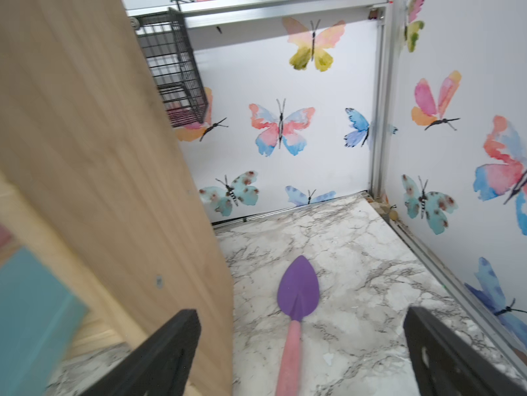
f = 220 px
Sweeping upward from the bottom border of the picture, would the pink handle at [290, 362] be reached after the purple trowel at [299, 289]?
No.
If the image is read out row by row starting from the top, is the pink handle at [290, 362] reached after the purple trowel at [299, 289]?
Yes.
